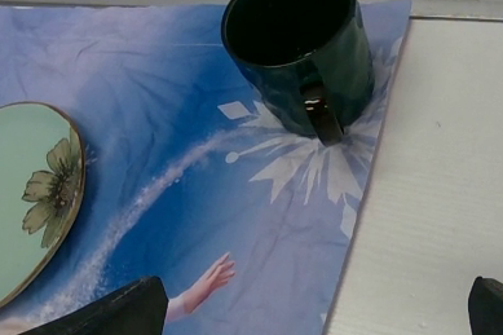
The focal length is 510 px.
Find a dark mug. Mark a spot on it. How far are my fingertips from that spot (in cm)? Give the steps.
Where the fingertips would meet: at (313, 288), depth ≈ 14.9 cm
Dark mug: at (294, 36), depth ≈ 36.9 cm
Forward = object depth − fingertip depth = 36.9 − 14.9 = 22.0 cm
Right of the fingertips ≈ -1.4 cm
Down from the fingertips ≈ -15.1 cm
Total distance = √(forward² + right² + down²) = √(22.0² + (-1.4)² + (-15.1)²) = 26.7 cm
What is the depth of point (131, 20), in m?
0.485
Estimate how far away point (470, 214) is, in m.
0.318
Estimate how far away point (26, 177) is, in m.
0.436
